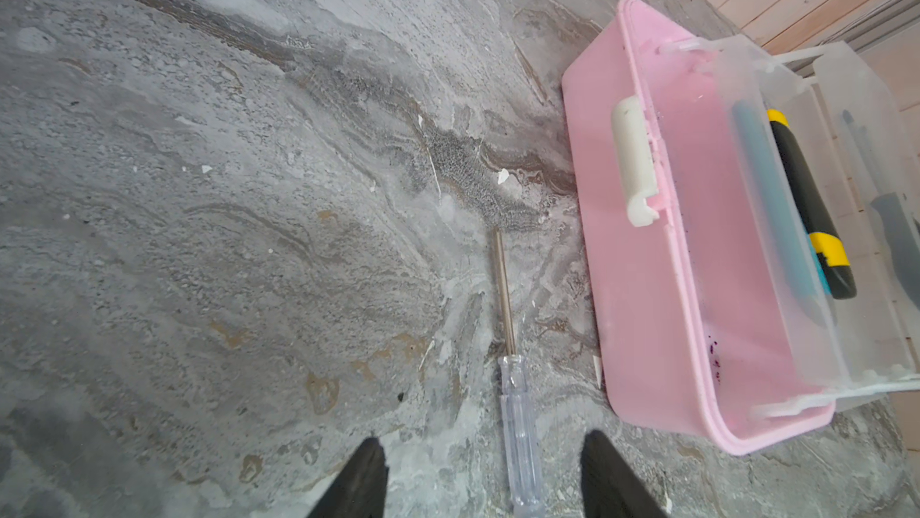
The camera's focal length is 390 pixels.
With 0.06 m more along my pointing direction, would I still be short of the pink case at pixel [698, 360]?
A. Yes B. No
A
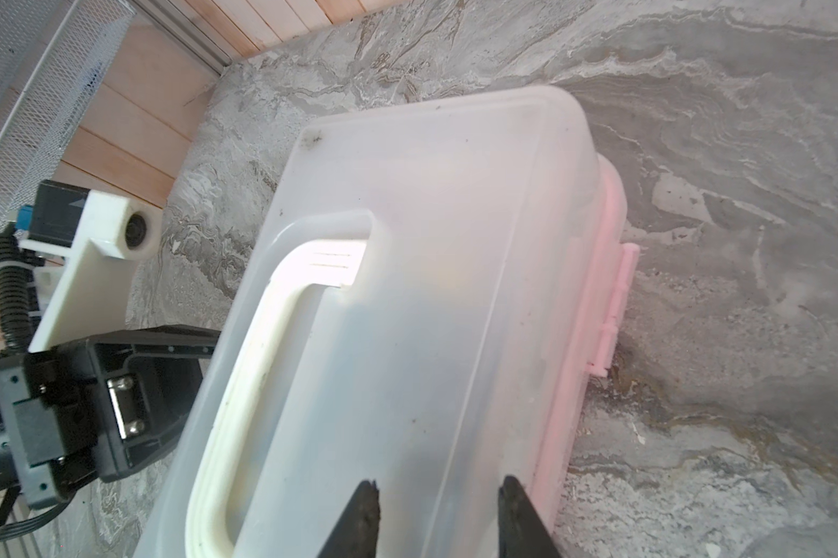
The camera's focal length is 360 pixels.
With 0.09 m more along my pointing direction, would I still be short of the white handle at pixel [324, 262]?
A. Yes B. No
B
